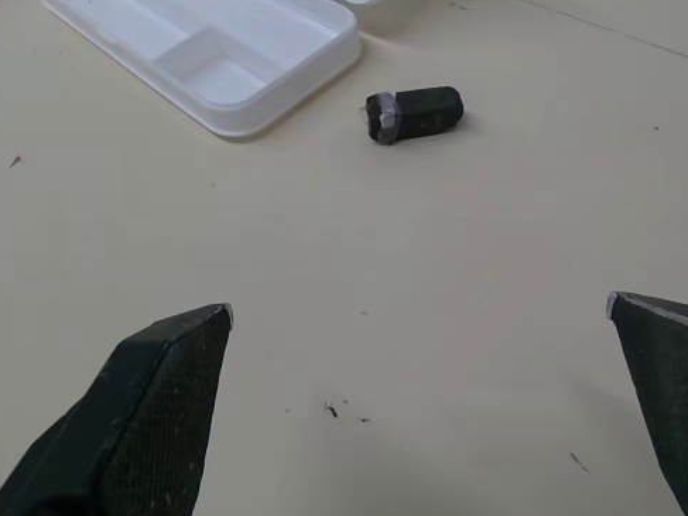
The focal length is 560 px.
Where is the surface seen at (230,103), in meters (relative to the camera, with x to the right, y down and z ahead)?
(-0.048, -0.066, 0.241)

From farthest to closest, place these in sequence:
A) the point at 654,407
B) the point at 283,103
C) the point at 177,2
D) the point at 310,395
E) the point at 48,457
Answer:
the point at 177,2 > the point at 283,103 > the point at 310,395 > the point at 654,407 > the point at 48,457

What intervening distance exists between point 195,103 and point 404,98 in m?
0.095

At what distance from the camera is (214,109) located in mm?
244

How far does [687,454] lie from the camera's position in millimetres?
77

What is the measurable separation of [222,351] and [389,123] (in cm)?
14.9

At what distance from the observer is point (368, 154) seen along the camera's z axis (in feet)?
0.777

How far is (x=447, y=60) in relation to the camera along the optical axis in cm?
26.5

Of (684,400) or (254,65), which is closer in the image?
(684,400)

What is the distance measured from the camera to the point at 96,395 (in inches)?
2.66

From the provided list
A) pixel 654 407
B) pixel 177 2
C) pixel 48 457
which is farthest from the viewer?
pixel 177 2

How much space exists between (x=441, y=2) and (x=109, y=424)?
0.937ft

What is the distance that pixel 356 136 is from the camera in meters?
0.243

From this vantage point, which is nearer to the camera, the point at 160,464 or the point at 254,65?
the point at 160,464

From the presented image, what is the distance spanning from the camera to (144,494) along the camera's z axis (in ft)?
0.216

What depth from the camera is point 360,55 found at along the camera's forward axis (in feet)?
0.896

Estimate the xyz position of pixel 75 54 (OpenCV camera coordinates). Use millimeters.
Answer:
(-142, -108, 299)

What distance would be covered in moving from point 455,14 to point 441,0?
1.5 cm

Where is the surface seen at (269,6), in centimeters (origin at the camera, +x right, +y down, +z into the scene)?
(-4.0, -13.4, 29.8)

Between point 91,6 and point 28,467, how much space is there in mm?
325

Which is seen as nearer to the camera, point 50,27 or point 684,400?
point 684,400

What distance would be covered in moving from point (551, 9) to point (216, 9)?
0.176m

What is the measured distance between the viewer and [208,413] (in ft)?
0.296
